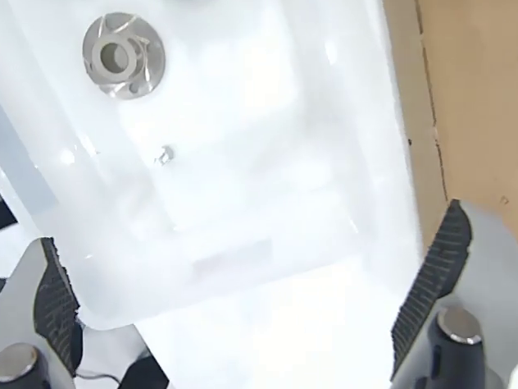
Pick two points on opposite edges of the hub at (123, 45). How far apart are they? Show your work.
True span ≈ 5.6 cm
Endpoints: (123, 12), (123, 99)
Apparent span = 99 − 12 = 87 px
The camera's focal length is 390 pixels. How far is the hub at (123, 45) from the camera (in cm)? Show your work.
Distance = focal length × true span / apparent span = 390 × 5.6 / 87 = 25.1 cm
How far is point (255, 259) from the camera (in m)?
0.263
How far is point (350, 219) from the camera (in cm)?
32.5
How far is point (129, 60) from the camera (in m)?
0.252
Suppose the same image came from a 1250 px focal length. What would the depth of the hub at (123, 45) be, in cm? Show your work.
Distance = focal length × true span / apparent span = 1250 × 5.6 / 87 = 80.5 cm
